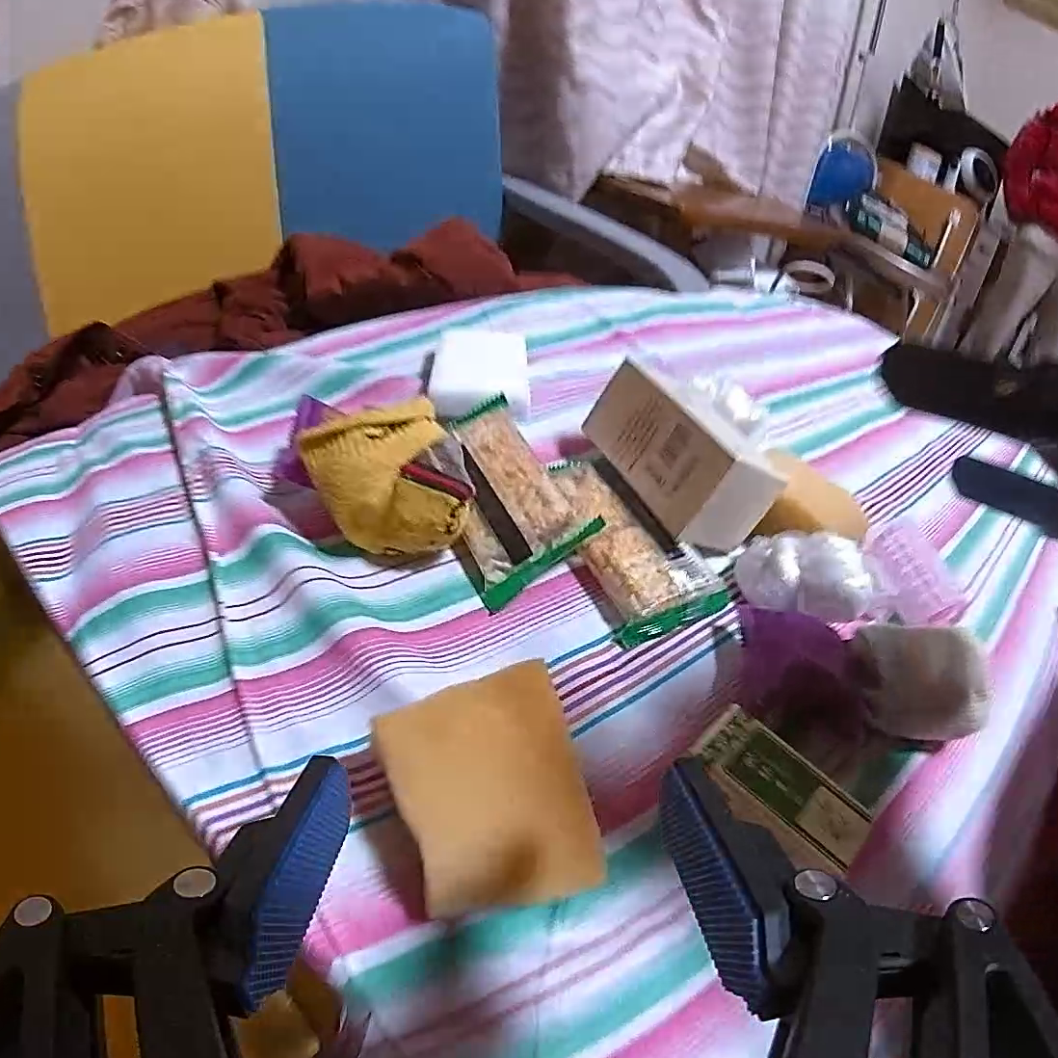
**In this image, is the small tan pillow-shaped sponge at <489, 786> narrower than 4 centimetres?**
No.

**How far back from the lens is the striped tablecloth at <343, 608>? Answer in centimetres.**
23.2 centimetres.

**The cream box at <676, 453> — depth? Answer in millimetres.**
264 millimetres.

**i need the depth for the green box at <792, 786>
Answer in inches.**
6.9 inches.

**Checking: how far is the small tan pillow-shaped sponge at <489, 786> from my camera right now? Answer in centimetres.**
16.3 centimetres.

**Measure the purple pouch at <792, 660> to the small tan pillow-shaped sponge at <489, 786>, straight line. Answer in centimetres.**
13.3 centimetres.

